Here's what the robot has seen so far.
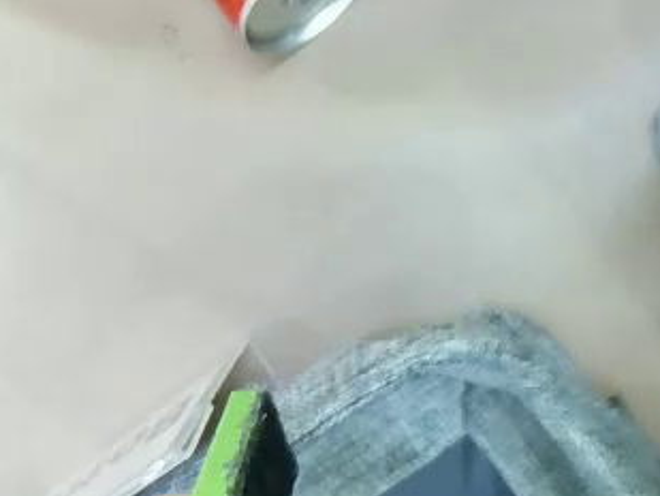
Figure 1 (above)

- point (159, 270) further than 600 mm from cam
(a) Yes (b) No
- (b)
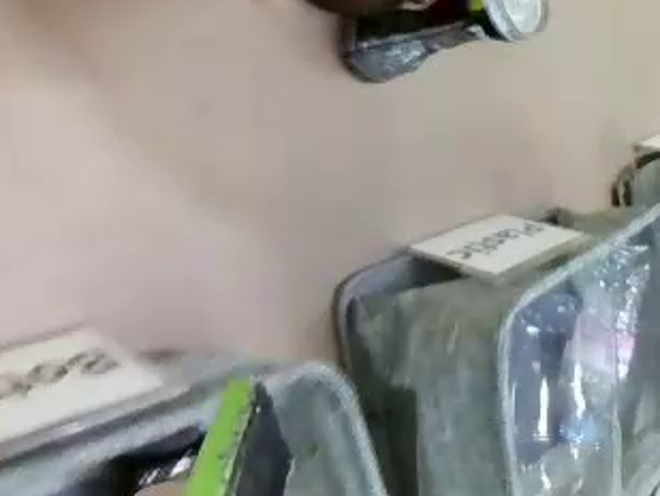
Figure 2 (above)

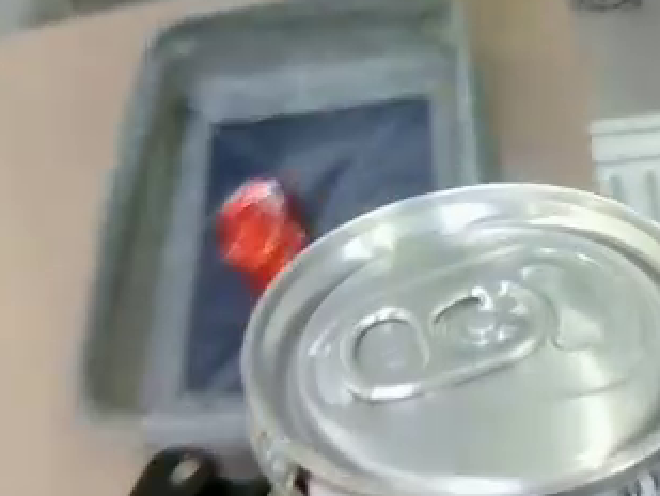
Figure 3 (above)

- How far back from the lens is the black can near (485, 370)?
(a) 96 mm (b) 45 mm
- (a)
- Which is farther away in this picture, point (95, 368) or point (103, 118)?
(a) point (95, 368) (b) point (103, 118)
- (b)
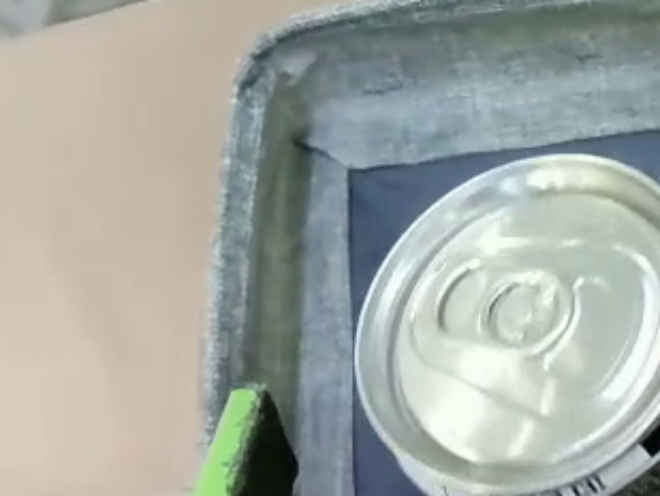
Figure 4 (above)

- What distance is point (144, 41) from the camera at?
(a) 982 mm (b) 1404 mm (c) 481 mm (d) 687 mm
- (c)
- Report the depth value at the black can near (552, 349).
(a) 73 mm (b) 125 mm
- (b)
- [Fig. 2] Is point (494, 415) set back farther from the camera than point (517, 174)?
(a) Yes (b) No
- (b)
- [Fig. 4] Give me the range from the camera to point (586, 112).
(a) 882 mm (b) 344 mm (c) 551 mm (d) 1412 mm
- (b)
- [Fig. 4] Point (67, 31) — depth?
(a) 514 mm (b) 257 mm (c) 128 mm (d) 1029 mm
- (a)
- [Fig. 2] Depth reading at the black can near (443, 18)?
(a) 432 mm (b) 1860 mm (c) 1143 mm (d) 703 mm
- (a)
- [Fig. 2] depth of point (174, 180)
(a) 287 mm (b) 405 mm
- (b)
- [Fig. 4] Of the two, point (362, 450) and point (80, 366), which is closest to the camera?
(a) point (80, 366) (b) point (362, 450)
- (b)
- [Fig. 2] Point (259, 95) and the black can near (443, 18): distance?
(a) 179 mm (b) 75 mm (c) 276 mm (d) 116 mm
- (d)
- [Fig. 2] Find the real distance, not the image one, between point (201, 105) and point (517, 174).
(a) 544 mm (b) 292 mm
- (b)
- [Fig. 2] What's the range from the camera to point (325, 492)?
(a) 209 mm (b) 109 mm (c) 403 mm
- (c)
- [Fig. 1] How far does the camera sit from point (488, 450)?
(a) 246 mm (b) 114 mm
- (a)
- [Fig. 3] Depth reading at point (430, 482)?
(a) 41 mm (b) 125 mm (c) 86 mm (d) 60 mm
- (c)
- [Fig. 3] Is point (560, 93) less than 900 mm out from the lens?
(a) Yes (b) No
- (a)
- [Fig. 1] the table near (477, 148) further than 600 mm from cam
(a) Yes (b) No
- (b)
